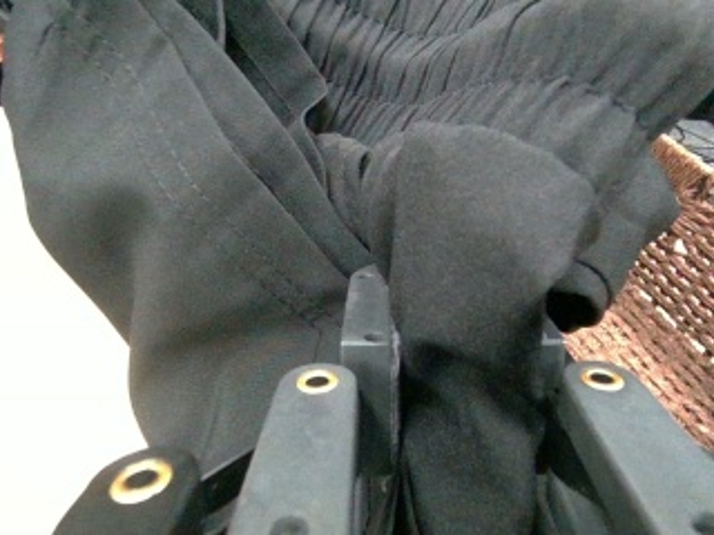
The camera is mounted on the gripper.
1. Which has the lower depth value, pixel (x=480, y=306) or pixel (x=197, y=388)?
pixel (x=480, y=306)
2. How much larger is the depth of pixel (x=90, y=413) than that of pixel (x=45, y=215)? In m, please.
approx. 0.190 m
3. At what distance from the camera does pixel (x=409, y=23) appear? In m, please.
approx. 0.180 m
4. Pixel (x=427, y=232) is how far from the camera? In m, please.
approx. 0.078 m
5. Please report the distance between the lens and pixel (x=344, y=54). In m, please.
approx. 0.177 m
